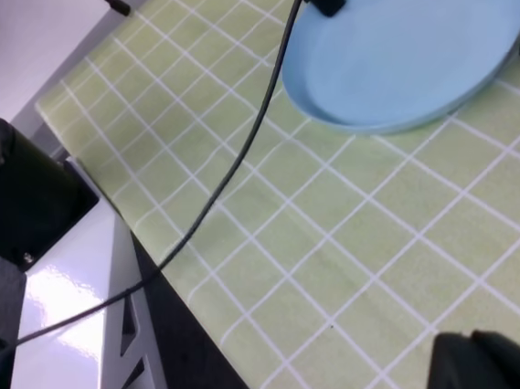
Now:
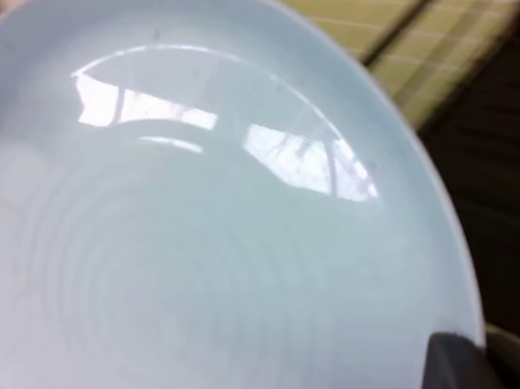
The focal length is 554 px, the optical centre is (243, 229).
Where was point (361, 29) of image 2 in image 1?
out of view
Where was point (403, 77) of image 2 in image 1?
out of view
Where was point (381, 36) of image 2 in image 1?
out of view
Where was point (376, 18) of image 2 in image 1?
out of view
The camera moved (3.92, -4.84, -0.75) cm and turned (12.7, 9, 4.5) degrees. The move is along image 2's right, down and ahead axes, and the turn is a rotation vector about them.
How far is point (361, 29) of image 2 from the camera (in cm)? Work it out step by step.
In image 1: out of view, so can't triangulate
Depth by eye ~ 53.2 cm
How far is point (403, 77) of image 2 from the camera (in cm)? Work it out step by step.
In image 1: out of view, so can't triangulate
Depth by eye ~ 47.7 cm
